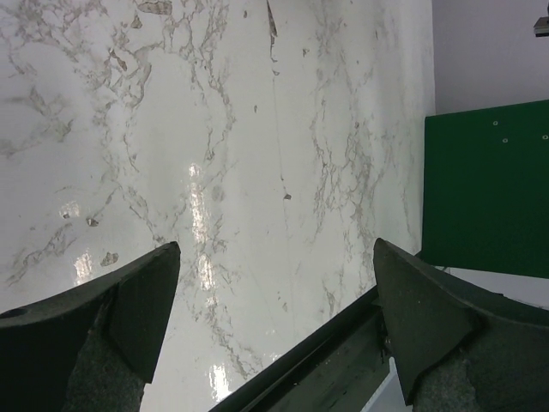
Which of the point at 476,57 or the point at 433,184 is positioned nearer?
the point at 433,184

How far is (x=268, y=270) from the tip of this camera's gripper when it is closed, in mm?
169

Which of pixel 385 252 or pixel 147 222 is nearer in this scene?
pixel 385 252

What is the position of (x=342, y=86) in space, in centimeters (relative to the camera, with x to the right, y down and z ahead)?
(7.7, -14.7, 40.7)

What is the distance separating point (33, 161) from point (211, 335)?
0.171 metres

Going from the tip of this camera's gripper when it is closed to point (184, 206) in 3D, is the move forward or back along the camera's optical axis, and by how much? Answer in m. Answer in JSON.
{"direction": "forward", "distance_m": 0.093}

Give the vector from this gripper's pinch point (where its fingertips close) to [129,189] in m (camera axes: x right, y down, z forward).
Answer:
(-0.093, -0.030, 0.062)

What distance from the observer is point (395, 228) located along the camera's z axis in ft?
1.784

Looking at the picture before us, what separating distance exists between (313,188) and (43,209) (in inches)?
9.82

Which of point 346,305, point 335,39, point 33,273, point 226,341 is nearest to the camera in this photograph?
point 33,273

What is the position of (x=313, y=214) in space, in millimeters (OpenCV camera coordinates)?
(37, 7, 366)

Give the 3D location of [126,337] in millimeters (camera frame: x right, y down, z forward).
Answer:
(-45, 38, 98)

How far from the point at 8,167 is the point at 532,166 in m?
0.658

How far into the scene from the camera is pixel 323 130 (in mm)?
377

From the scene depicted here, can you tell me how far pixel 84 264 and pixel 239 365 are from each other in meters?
0.161

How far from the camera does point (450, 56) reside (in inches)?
27.90

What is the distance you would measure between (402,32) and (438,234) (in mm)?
362

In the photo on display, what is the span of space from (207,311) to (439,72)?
714mm

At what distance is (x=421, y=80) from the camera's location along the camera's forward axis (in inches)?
24.83

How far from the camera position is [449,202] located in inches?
24.15

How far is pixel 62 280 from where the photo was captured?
0.184 m

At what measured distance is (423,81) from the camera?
0.635 metres

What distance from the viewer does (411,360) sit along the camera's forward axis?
0.106 metres

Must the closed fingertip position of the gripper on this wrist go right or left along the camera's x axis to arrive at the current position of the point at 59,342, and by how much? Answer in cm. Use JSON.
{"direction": "left", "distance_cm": 4.4}

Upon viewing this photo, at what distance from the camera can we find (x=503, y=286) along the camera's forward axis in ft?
2.384

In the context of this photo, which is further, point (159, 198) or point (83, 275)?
point (159, 198)

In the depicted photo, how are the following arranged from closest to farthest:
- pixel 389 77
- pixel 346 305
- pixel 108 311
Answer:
pixel 108 311, pixel 346 305, pixel 389 77
